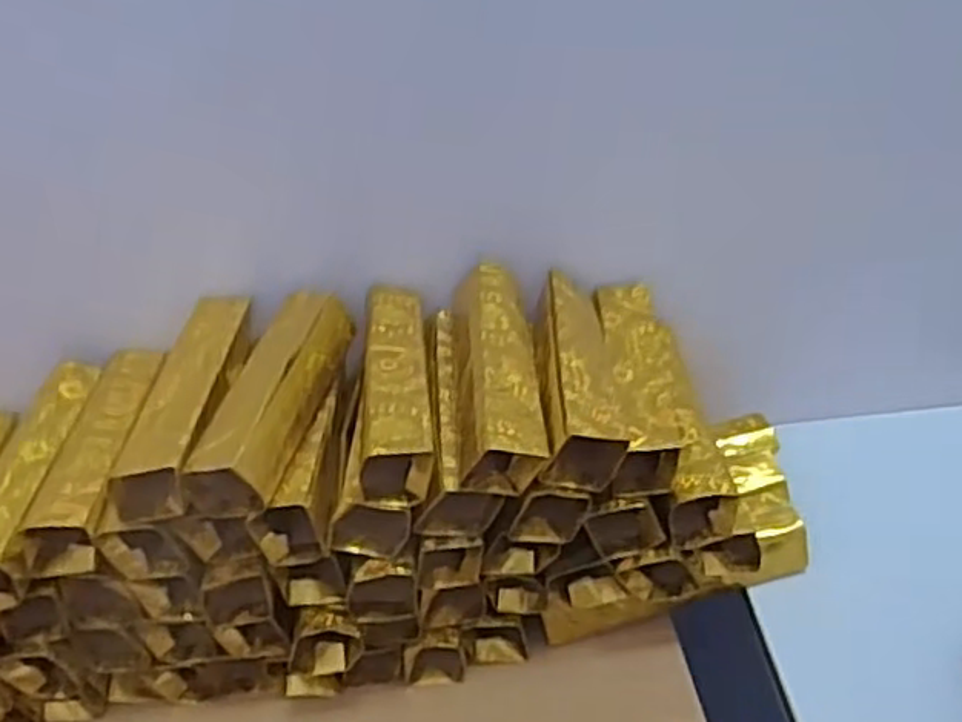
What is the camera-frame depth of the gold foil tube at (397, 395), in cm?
44.4
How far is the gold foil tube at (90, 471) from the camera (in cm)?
44.7
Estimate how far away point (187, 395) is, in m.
0.422
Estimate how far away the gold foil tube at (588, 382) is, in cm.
44.6
